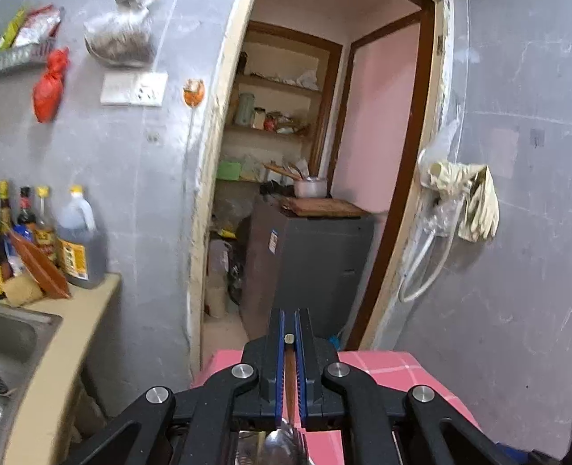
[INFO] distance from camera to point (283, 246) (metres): 1.19
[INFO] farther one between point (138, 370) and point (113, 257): point (138, 370)
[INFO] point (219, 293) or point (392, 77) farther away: point (219, 293)
